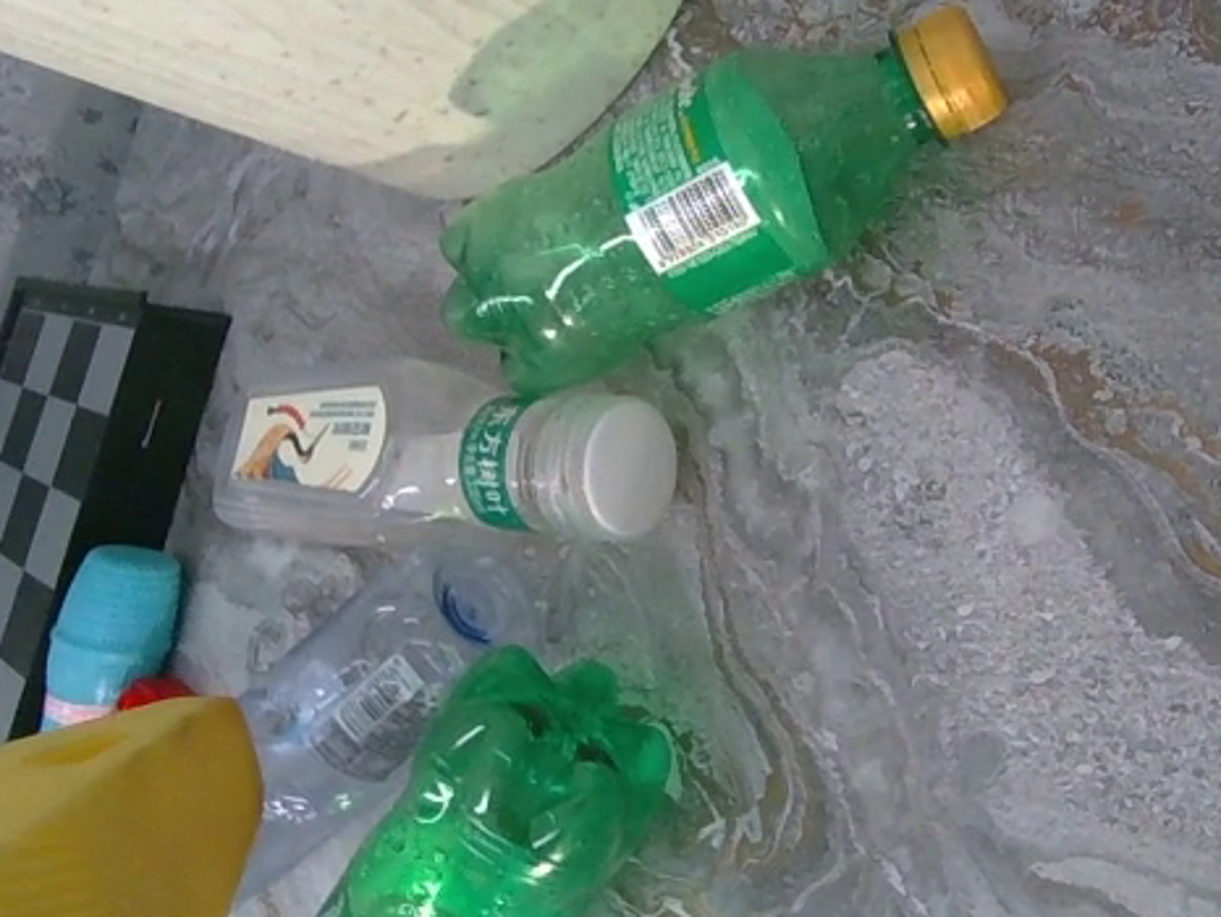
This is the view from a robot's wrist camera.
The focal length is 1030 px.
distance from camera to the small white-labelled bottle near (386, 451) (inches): 12
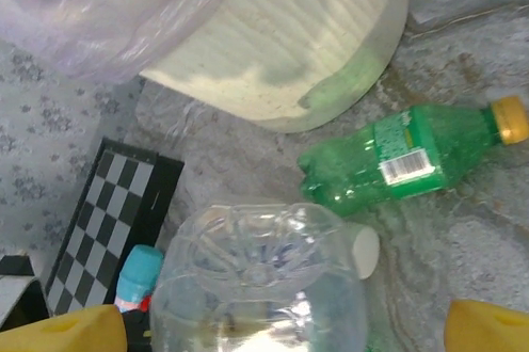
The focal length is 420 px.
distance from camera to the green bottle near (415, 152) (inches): 11
